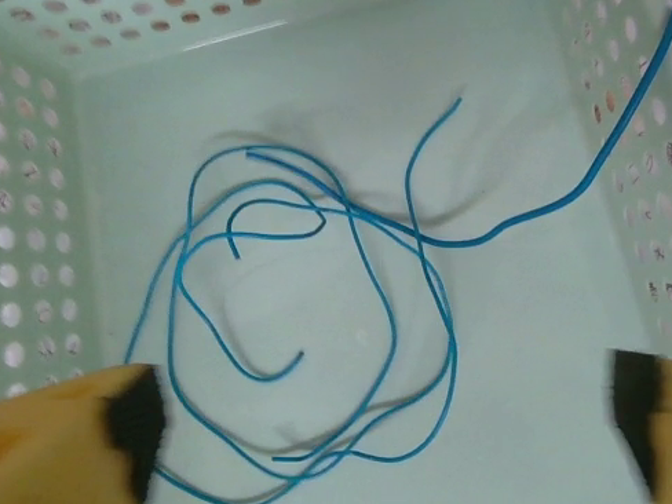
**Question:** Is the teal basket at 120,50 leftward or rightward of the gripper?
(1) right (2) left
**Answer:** 2

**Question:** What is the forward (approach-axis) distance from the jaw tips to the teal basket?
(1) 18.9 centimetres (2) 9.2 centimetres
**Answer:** 1

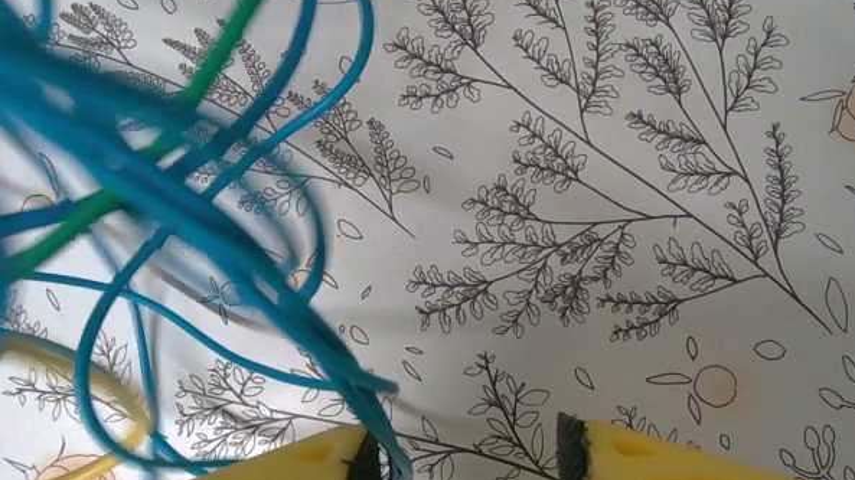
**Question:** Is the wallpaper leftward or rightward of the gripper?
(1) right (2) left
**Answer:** 1

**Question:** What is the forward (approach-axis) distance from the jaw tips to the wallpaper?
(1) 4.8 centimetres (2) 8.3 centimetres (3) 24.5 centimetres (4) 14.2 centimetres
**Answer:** 1

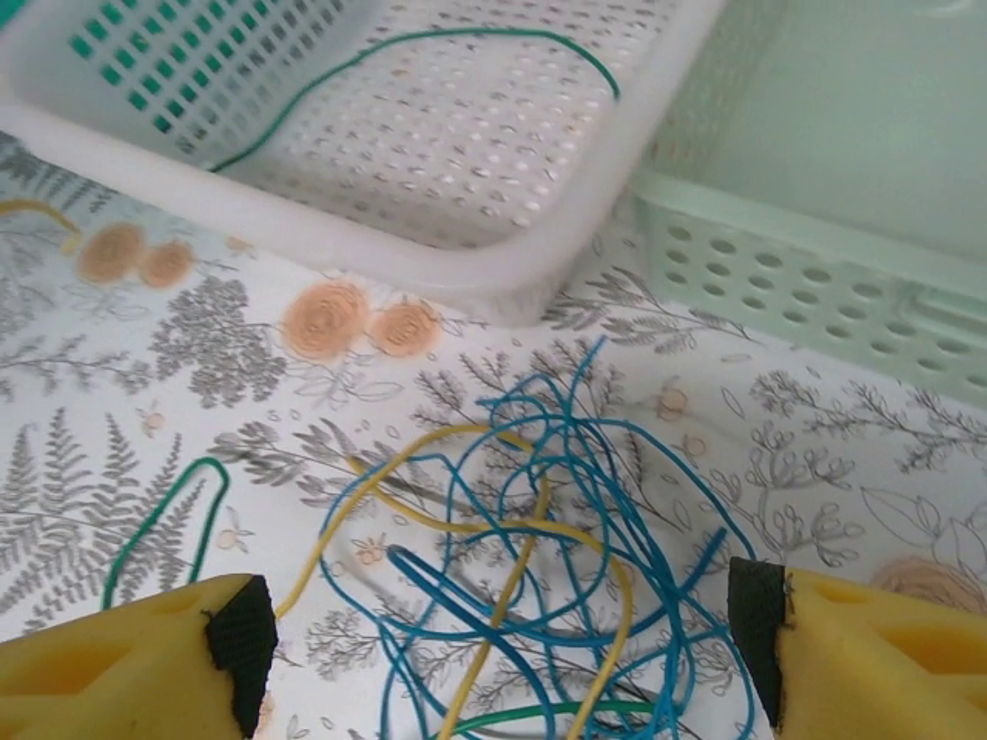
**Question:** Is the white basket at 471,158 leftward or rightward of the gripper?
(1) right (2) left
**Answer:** 2

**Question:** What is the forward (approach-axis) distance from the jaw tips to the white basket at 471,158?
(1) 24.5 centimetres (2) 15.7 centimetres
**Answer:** 1

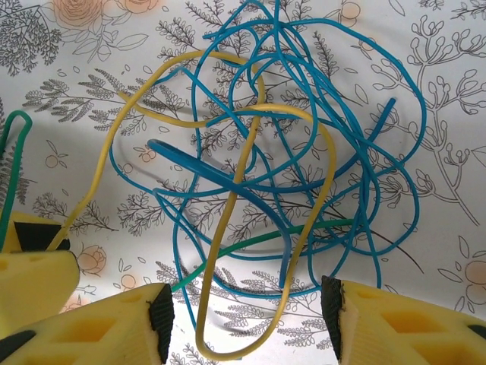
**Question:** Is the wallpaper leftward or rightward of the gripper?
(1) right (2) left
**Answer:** 2

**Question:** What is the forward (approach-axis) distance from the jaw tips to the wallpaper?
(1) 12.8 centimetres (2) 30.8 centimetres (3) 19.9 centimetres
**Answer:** 1

